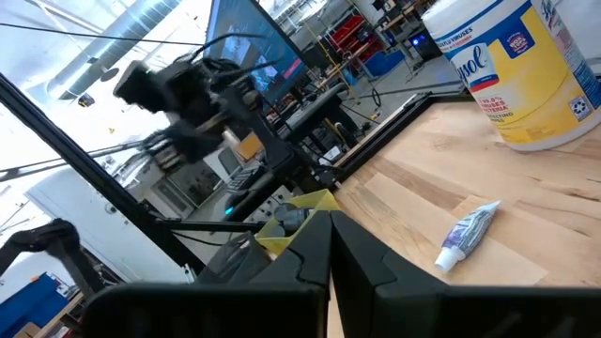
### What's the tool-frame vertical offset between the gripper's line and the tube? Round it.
Down: 0.12 m

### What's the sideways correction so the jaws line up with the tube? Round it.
Right: 0.16 m

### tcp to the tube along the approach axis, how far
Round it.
0.18 m

